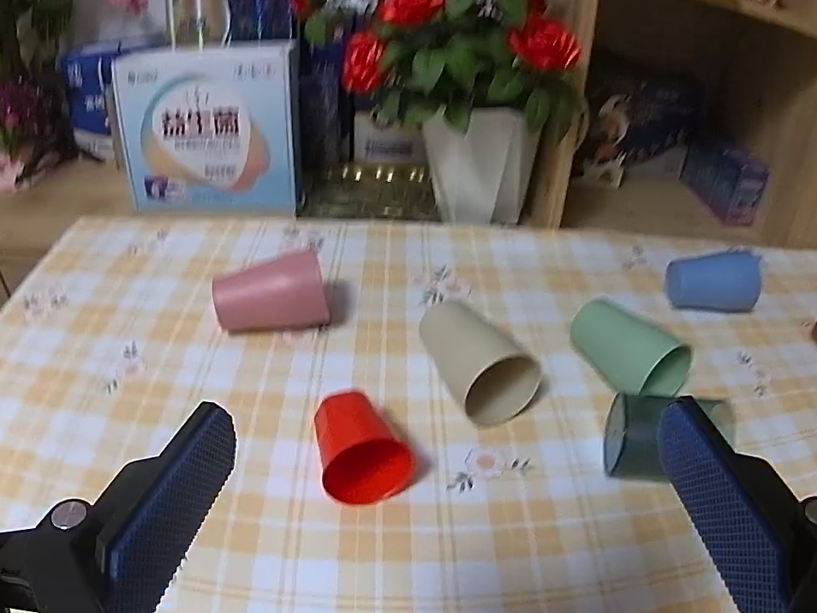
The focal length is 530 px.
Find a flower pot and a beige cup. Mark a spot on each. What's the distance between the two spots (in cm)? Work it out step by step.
Flower pot: pixel (482, 171), depth ≈ 66.5 cm
Beige cup: pixel (473, 369), depth ≈ 38.6 cm
Gap across the image ≈ 19.0 cm
Depth gap = 66.5 − 38.6 = 27.9 cm
Straight-line distance = √(gap across the image² + depth gap²) = √(19.0² + 27.9²) = 33.8 cm
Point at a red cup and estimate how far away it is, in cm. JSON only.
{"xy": [368, 465], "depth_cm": 36.2}
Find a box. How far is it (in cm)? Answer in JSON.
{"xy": [206, 121], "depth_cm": 67.2}
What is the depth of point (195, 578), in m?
0.27
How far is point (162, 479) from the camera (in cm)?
7.7
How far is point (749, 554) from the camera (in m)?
0.07
